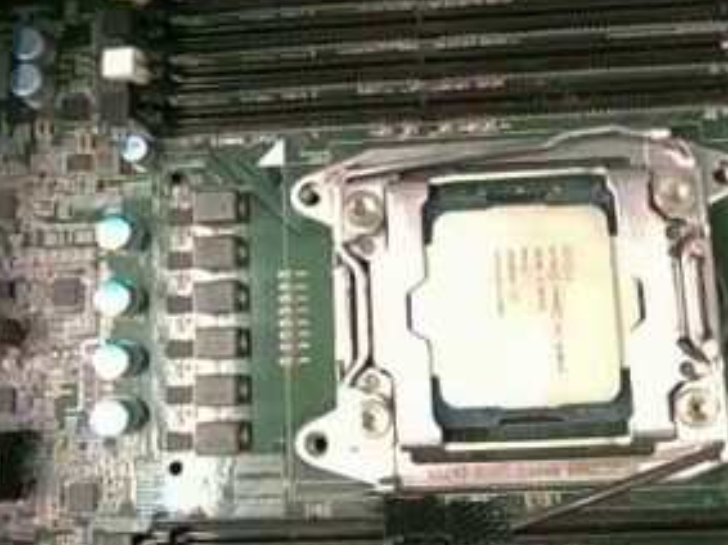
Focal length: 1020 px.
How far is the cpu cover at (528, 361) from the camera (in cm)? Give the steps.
Actual size: about 7.6 cm
Edges: (511, 139), (539, 487)
Size in the image = sqrt((539 - 511)^2 + (487 - 139)^2) = 349 px
Depth = focal length * actual size / size in the image = 1020 * 7.6 / 349 = 22.2 cm
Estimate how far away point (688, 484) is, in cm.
21.6
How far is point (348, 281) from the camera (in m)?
0.229
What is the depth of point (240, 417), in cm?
22.7
